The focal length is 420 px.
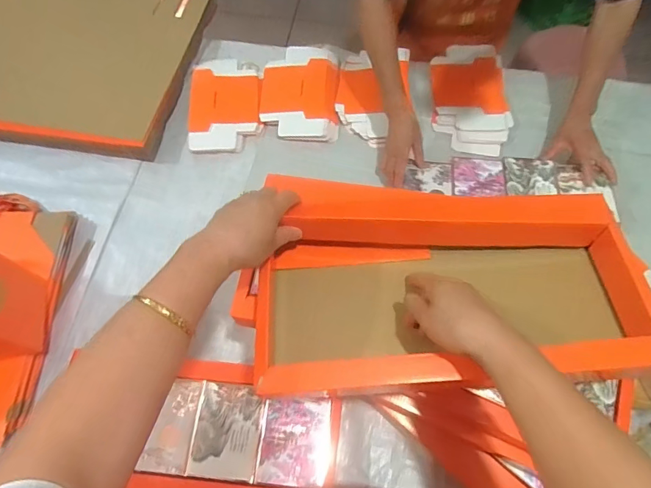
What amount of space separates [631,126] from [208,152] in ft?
2.905

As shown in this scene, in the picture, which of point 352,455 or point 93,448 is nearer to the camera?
point 93,448

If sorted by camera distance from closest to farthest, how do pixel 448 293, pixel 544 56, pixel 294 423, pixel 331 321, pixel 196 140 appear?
pixel 448 293
pixel 331 321
pixel 294 423
pixel 196 140
pixel 544 56

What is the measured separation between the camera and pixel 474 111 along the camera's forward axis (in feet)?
2.859

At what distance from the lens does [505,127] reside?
0.865 metres

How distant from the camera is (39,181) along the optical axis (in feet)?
2.836

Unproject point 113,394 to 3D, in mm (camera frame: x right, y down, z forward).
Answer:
(-159, 113, 319)

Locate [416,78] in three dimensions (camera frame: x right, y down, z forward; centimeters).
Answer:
(20.2, -36.6, 94.0)

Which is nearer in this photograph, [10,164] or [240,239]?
[240,239]

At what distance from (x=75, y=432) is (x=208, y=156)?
25.92 inches

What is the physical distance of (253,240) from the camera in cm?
42.2

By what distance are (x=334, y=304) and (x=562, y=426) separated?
269 mm

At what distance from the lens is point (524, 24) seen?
175.2cm

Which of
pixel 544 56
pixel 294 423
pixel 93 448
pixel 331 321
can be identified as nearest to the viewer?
pixel 93 448

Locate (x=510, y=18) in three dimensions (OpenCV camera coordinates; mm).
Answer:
(432, -527, 991)

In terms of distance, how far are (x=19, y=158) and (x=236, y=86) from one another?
0.476m

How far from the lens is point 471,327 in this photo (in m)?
0.376

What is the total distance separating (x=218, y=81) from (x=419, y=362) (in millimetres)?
742

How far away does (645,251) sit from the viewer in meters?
0.811

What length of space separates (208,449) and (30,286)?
380mm

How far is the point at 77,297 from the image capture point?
2.470ft

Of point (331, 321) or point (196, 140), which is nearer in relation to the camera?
point (331, 321)

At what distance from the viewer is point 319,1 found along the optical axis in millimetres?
2046
